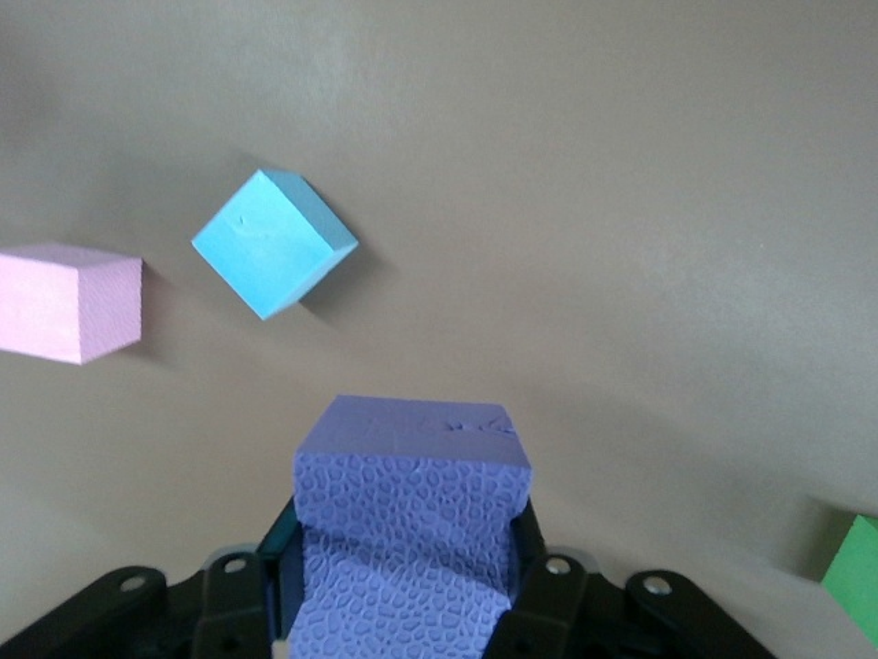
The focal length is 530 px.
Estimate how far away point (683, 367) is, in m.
0.35
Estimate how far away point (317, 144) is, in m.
0.34
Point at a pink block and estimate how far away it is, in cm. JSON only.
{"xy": [69, 298], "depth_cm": 31.5}
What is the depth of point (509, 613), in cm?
9.2
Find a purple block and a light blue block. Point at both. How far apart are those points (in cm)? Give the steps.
Purple block: at (413, 488), depth: about 13.7 cm
Light blue block: at (276, 239), depth: about 29.5 cm
Gap in the image plane: about 12.6 cm
Depth gap = 29.5 - 13.7 = 15.8 cm
Distance = sqrt(gap in the image plane^2 + depth gap^2) = sqrt(12.6^2 + 15.8^2) = 20.2 cm
